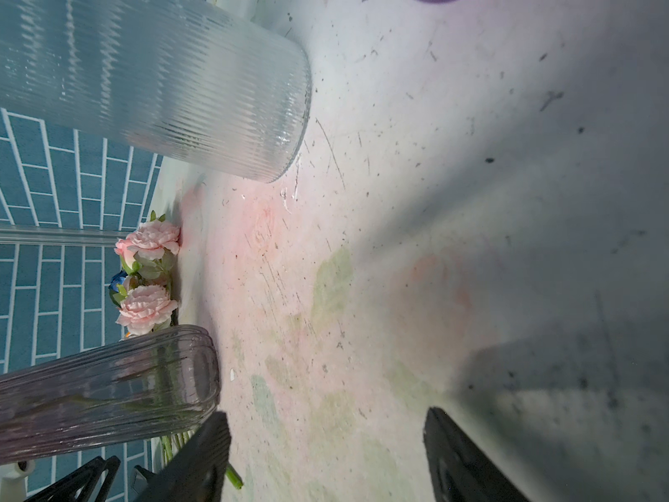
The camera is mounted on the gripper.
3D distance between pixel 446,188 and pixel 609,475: 3.5 inches.
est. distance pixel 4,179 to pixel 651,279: 33.8 inches.
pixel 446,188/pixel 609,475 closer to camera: Pixel 609,475.
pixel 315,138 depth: 6.8 inches.
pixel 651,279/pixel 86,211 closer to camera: Pixel 651,279.
